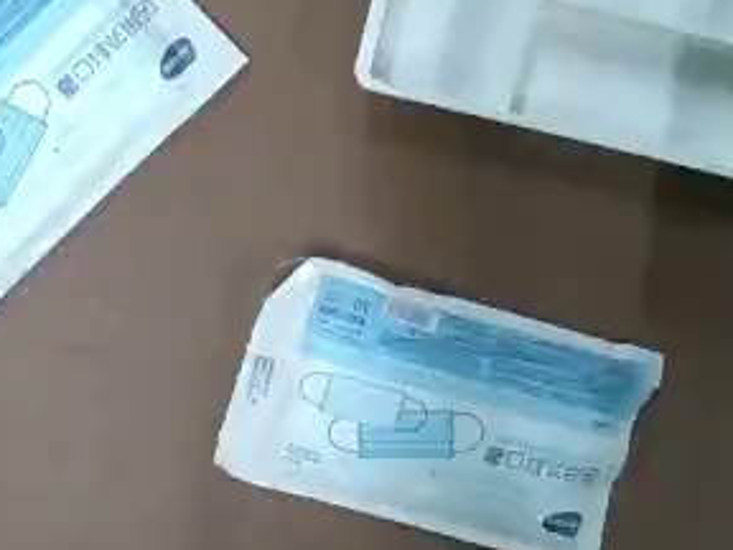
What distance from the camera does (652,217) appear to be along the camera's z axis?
61.8cm

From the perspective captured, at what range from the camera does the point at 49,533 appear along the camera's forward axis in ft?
1.972

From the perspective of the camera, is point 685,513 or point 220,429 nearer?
point 220,429

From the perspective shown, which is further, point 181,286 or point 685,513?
point 685,513

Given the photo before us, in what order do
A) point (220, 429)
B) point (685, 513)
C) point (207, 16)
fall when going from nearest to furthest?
1. point (207, 16)
2. point (220, 429)
3. point (685, 513)

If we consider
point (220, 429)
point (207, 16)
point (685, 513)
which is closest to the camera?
point (207, 16)

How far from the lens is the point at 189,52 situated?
1.855ft

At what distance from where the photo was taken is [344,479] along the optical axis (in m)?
0.609

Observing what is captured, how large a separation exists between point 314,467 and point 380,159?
0.190 meters

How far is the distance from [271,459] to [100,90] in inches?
9.63

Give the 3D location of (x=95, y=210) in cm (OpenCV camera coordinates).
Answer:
(-16.2, -3.9, 57.4)

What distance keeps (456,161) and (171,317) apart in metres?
0.194

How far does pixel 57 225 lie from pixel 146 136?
75 mm

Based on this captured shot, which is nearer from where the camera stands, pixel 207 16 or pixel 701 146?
pixel 207 16

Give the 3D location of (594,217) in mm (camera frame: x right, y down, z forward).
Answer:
(133, -34, 614)

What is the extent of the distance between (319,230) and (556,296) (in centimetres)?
14.8

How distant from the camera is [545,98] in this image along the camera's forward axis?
599 millimetres

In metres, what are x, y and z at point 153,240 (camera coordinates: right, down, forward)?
(-0.128, -0.021, 0.582)

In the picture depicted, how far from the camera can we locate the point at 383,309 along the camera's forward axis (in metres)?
0.593

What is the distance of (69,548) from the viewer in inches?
23.80

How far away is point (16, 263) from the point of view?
22.43 inches

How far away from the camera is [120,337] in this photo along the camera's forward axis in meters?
0.588

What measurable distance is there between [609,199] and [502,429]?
0.151 metres
